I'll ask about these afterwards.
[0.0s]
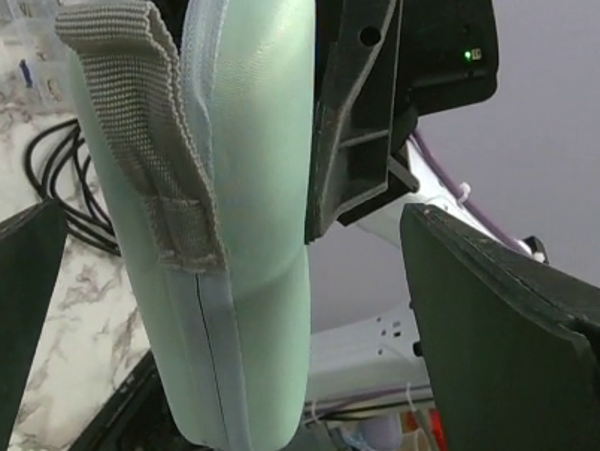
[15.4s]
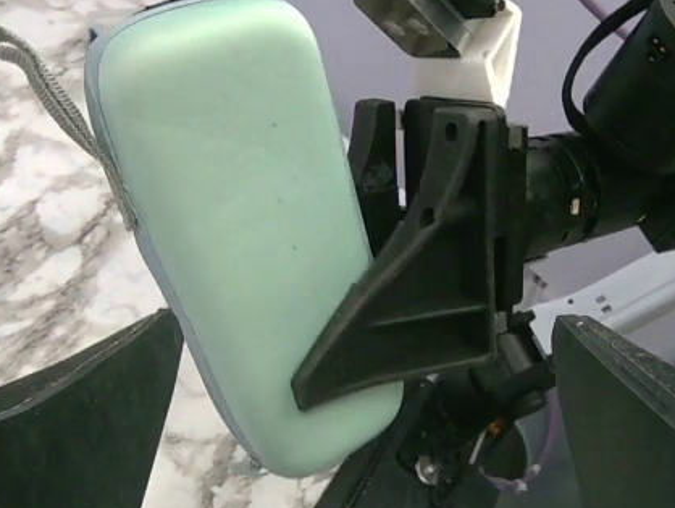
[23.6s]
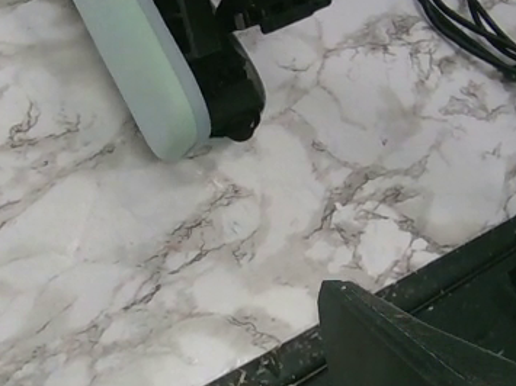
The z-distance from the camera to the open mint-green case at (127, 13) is 32 centimetres.
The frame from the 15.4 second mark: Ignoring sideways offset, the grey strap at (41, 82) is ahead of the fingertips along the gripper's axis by 9 centimetres.
